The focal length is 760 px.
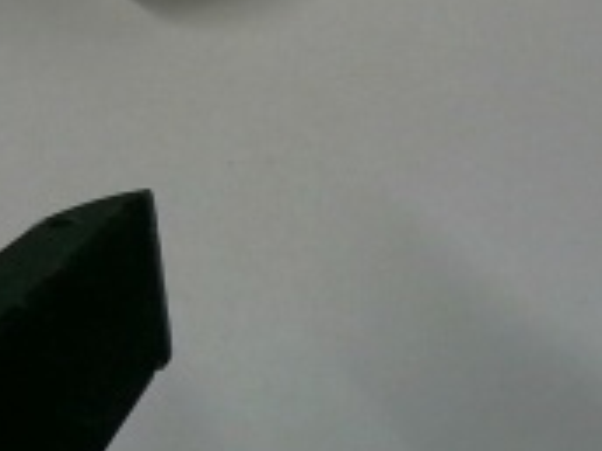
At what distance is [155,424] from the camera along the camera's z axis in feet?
0.452

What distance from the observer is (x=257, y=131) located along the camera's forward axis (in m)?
0.168

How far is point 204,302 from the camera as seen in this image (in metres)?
0.149

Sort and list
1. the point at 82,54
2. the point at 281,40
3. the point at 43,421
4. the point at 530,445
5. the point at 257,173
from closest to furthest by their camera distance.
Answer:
the point at 43,421, the point at 530,445, the point at 257,173, the point at 281,40, the point at 82,54

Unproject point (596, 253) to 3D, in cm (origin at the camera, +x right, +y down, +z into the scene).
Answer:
(5.0, 0.5, 12.5)

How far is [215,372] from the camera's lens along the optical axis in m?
0.139

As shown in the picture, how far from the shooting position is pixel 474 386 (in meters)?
0.121

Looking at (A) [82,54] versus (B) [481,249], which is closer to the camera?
(B) [481,249]

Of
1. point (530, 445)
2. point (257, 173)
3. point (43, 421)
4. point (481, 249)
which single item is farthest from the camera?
point (257, 173)

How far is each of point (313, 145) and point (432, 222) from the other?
1.34 inches

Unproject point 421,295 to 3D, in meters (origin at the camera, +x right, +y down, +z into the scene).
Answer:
(0.021, 0.012, 0.133)

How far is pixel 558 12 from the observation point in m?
0.158

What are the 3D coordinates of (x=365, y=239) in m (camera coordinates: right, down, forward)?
(0.012, 0.003, 0.144)

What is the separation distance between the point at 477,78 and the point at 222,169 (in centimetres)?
5.7

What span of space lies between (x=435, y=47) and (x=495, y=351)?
0.073m

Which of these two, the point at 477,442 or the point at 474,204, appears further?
the point at 474,204

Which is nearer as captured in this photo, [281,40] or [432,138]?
[432,138]

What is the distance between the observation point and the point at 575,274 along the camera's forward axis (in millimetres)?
124

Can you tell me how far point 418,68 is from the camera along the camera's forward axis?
0.163m

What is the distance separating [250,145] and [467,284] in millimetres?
60

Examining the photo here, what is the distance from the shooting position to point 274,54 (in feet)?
0.592

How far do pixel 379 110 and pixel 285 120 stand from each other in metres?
0.021

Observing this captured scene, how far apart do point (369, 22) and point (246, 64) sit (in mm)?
30
